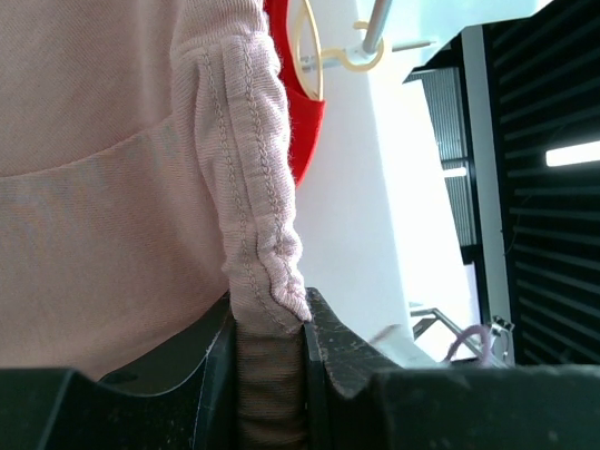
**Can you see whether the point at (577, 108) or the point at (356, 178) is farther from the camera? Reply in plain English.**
My answer is the point at (577, 108).

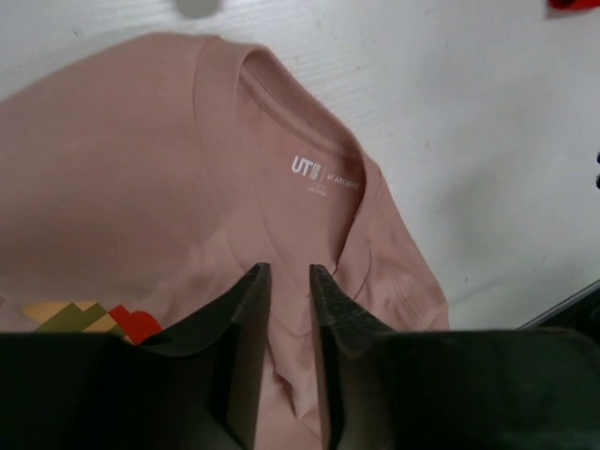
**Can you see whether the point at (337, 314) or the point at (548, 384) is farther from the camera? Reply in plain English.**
My answer is the point at (337, 314).

